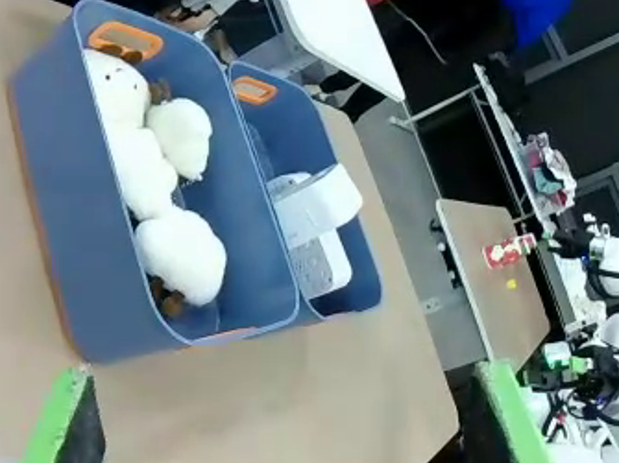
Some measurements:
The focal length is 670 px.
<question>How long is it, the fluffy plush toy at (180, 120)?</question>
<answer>Taking its longest dimension, the fluffy plush toy at (180, 120) measures about 0.069 m.</answer>
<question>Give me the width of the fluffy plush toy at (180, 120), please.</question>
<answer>The fluffy plush toy at (180, 120) is roughly 0.049 m across.</answer>
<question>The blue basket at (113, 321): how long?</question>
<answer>From one end to the other, the blue basket at (113, 321) is roughly 0.306 m.</answer>
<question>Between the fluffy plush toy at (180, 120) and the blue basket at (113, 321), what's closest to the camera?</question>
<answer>Between the fluffy plush toy at (180, 120) and the blue basket at (113, 321), the lens is nearest to the blue basket.</answer>
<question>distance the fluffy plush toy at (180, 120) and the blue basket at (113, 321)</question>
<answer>A string stretched from the fluffy plush toy at (180, 120) to the blue basket at (113, 321) would measure 0.216 m.</answer>
